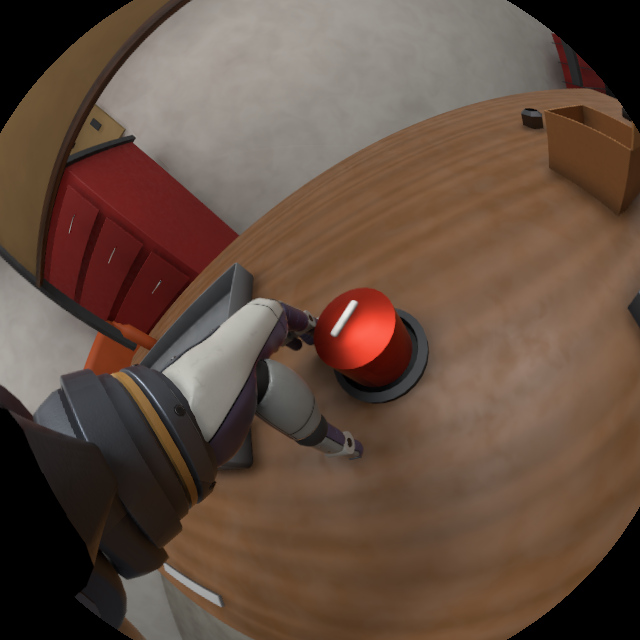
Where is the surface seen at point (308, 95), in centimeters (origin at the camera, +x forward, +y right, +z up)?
(176.6, -14.3, 278.5)

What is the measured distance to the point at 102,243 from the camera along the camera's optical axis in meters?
1.216

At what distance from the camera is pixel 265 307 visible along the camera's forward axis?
0.125m

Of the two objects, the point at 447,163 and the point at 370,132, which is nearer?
the point at 447,163

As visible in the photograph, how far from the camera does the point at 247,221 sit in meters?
3.051

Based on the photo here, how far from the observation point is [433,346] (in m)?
0.181

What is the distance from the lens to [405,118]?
2.062 m

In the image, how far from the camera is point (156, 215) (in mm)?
1532

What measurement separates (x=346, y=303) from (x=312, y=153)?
10.412 feet

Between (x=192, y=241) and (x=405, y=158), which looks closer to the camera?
(x=405, y=158)

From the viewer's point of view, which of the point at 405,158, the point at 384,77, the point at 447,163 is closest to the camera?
the point at 447,163

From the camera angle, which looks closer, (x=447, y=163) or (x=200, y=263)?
(x=447, y=163)

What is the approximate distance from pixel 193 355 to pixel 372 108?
3.471 m

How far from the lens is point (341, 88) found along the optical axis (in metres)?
1.716

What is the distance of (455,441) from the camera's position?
132mm

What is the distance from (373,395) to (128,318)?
285.9cm

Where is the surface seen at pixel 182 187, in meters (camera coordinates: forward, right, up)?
(2.034, -1.684, 1.623)

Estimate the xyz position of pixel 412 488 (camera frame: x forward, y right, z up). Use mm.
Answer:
(130, 73, -133)

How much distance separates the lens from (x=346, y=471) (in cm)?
16.7

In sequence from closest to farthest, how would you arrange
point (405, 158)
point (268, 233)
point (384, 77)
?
point (405, 158)
point (268, 233)
point (384, 77)

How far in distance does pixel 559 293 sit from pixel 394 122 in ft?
11.397

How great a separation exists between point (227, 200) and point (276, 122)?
131.1 centimetres

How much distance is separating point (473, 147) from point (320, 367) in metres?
0.486
